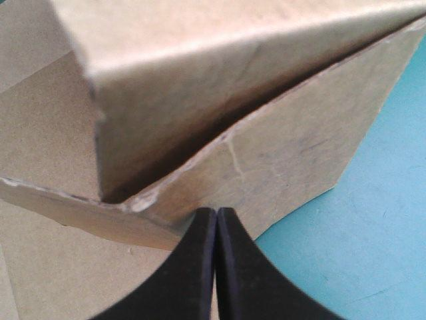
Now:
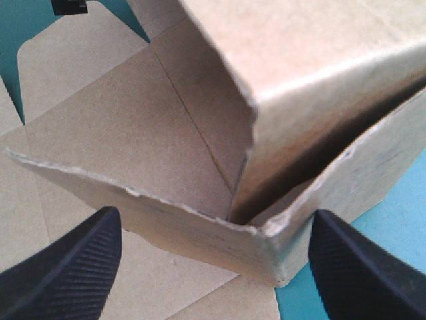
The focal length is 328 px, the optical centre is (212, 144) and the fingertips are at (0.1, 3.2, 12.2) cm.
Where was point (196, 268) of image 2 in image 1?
[153, 256]
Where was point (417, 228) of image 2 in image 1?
[367, 214]
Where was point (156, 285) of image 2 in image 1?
[111, 275]
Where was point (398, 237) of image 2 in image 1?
[348, 222]
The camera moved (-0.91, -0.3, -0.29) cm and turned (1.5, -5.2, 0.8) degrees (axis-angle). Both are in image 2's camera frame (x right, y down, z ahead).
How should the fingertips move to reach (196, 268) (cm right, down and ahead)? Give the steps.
Same point in image 1: (153, 256)
Lens distortion: small
Without the rotation = (153, 256) rotated by (-1.5, 5.2, -0.8) degrees = (185, 265)
Shift in x = 185 - 196 = -11 px
Pixels from centre = 185 - 212 = -27 px
Depth = (focal length * move right - pixels from centre * move ahead) / shift = (328 * (-0.91) - (-27) * (-0.29)) / (-11) = (-298.48 - 7.83) / (-11) = -306.31 / (-11) = 27.8 cm
Right of the camera = (x - centre x) * depth / focal length = (196 - 212) * 27.8 / 328 = -1.4 cm
Down from the camera = (y - centre y) * depth / focal length = (268 - 144) * 27.8 / 328 = 10.5 cm
From the fingertips = (right, down, depth) - fingertips = (-1.4, 10.5, 27.8) - (0.1, 3.2, 12.2) = (-1.5, 7.3, 15.6) cm
Between the fingers? no
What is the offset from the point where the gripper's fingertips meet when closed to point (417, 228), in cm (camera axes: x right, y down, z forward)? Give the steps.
Same point in image 1: (367, 214)
Lens distortion: small, but the shift is too small to rely on once the turn is undone
Estimated depth ≈ 24.0 cm
Right of the camera ≈ 14.8 cm
Down from the camera ≈ 6.1 cm
From the fingertips = (right, down, depth) - fingertips = (14.8, 6.1, 24.0) - (0.1, 3.2, 12.2) = (14.7, 2.9, 11.8) cm
Between the fingers? no
